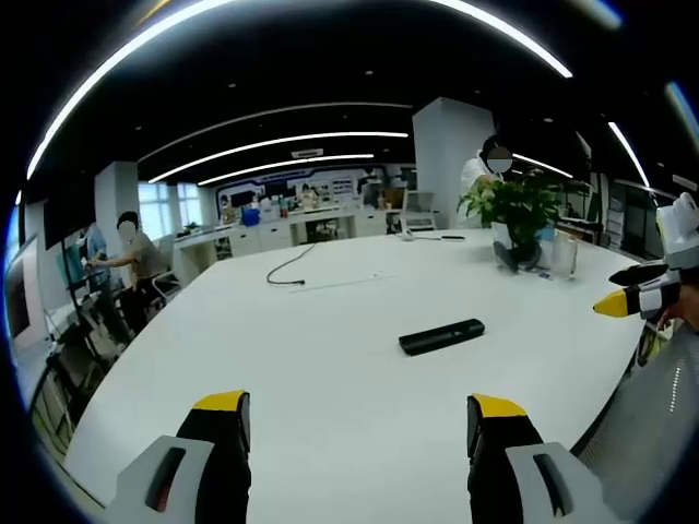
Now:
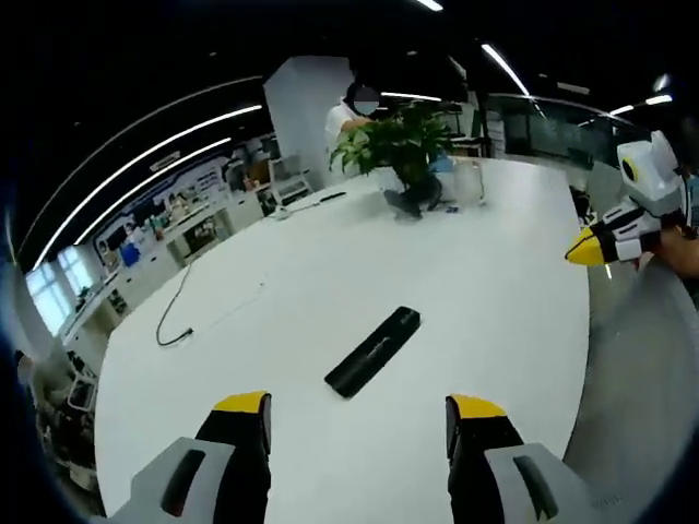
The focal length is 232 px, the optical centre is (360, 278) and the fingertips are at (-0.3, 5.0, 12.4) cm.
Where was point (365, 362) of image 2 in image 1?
[433, 340]
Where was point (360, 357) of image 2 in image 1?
[431, 336]
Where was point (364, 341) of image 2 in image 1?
[437, 328]
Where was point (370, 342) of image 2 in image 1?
[442, 330]
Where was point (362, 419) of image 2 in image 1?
[413, 373]
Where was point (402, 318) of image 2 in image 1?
[472, 325]
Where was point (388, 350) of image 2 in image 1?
[453, 340]
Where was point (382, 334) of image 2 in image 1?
[454, 329]
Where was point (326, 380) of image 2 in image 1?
[399, 339]
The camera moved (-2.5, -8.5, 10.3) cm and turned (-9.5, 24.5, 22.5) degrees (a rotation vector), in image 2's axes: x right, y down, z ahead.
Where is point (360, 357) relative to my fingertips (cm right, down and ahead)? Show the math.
In image 1: (431, 336)
Lens distortion: small
Corrected for the turn = (431, 336) rotated by (9.5, -24.5, -22.5) degrees = (340, 284)
Parallax in y = 284 - 357 = -73 px
Pixels from centre = 284 - 278 = 6 px
Depth = (focal length * move down - pixels from centre * move ahead) / parallax = (232 * (-8.5) - 6 * 10.3) / (-73) = (-1972 - 61.8) / (-73) = -2033.8 / (-73) = 27.9 cm
Right of the camera ≈ 0.1 cm
Down from the camera ≈ 9.9 cm
Offset = (right, down, depth) - fingertips = (0.1, 9.9, 27.9) - (-0.3, 5.0, 12.4) = (0.4, 4.9, 15.5) cm
Would the fingertips close on that exact spot? no
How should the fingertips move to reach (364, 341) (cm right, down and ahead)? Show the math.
In image 1: (437, 328)
Lens distortion: small
Corrected for the turn = (437, 328) rotated by (9.5, -24.5, -22.5) degrees = (342, 275)
Parallax in y = 275 - 341 = -66 px
Pixels from centre = 275 - 278 = -3 px
Depth = (focal length * move down - pixels from centre * move ahead) / parallax = (232 * (-8.5) - (-3) * 10.3) / (-66) = (-1972 - (-30.9)) / (-66) = -1941.1 / (-66) = 29.4 cm
Right of the camera ≈ 0.5 cm
Down from the camera ≈ 8.2 cm
Offset = (right, down, depth) - fingertips = (0.5, 8.2, 29.4) - (-0.3, 5.0, 12.4) = (0.8, 3.2, 17.0) cm
Would the fingertips close on that exact spot? no
